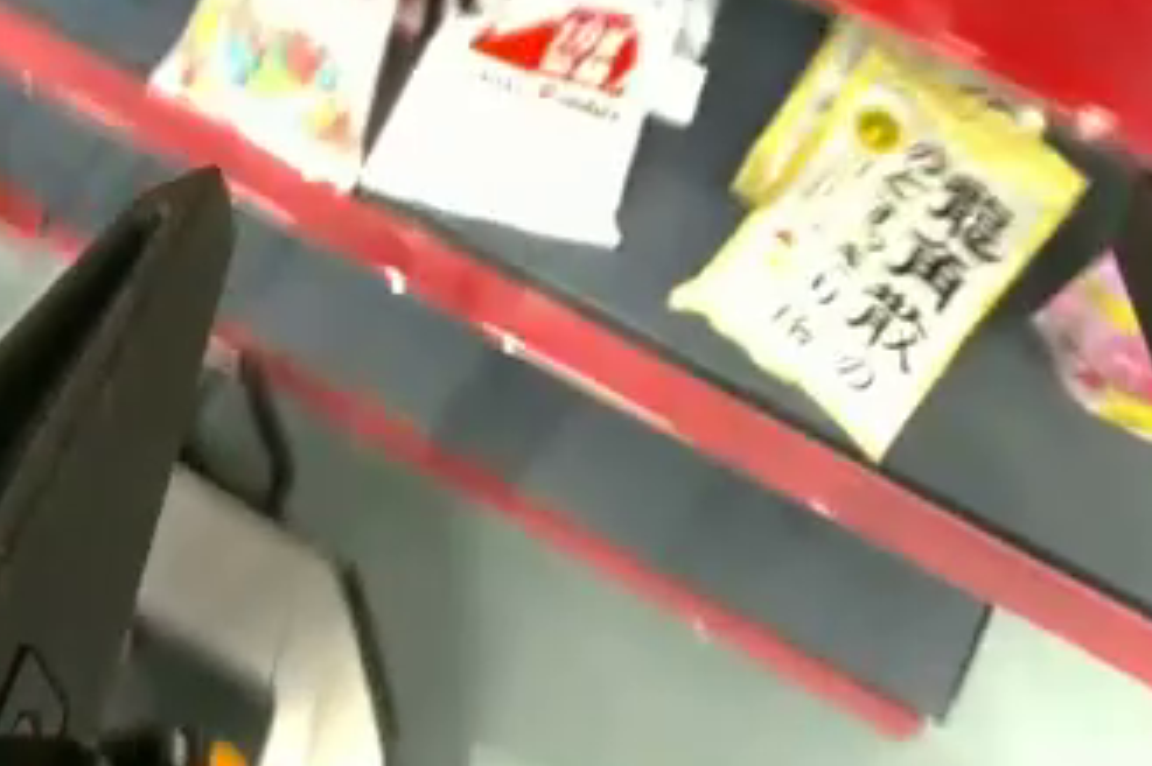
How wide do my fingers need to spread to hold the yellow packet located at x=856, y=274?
Just about 11.7 cm.

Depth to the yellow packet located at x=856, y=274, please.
It's roughly 58.5 cm from the lens.

